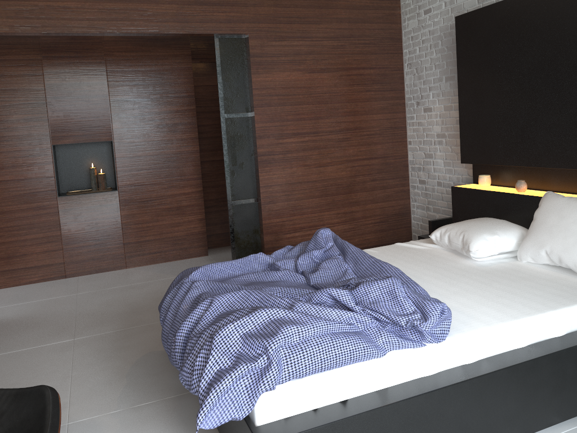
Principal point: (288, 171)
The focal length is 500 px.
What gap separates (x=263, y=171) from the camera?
4237 mm

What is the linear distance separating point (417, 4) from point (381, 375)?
3.54m

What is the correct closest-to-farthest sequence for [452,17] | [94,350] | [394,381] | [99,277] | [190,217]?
[394,381], [94,350], [452,17], [99,277], [190,217]

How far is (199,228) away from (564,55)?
372 centimetres

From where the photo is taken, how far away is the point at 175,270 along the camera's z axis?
15.9 feet

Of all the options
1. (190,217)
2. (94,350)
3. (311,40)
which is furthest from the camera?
(190,217)

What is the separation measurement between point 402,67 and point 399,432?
3.59 m

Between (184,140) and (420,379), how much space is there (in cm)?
386

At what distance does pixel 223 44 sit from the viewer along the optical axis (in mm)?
4148

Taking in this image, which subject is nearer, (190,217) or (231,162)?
(231,162)

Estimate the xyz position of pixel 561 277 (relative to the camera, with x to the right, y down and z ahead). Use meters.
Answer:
(1.40, 0.54, 2.55)

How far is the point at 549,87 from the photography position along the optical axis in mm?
3047

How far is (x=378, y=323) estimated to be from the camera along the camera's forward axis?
189 centimetres

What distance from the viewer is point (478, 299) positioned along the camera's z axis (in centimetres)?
233

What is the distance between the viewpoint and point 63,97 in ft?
15.6

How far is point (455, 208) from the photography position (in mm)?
3783

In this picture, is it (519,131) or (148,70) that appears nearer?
(519,131)

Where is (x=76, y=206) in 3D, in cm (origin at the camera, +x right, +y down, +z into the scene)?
(-206, 34, 484)

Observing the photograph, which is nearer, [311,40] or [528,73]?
[528,73]

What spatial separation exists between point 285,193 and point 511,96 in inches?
76.4

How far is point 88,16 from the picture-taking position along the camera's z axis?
366 cm

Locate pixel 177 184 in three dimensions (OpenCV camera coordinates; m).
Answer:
(-1.15, 0.13, 5.19)

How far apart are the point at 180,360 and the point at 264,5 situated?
10.1 feet
